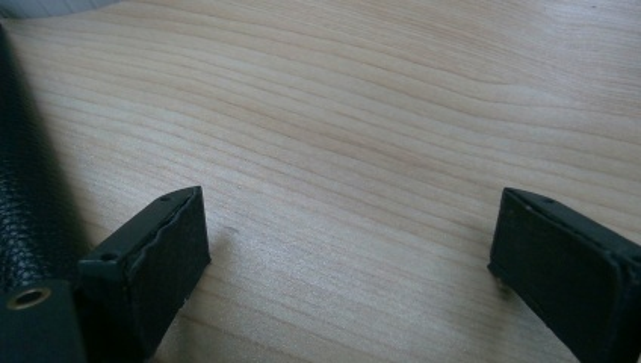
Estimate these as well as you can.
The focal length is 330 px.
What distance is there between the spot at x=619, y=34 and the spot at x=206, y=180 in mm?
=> 183 mm
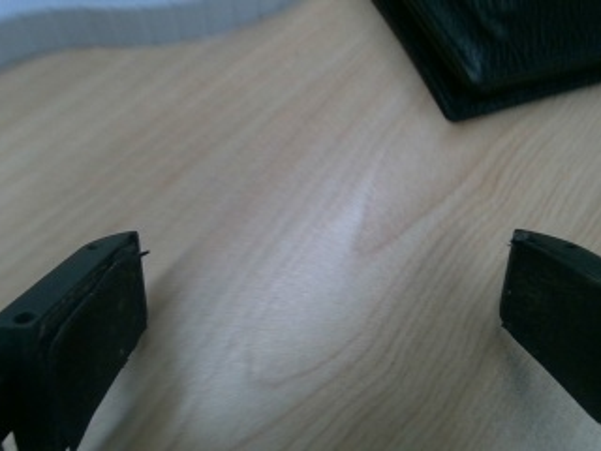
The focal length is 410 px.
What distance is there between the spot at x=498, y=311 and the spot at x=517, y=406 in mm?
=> 24 mm
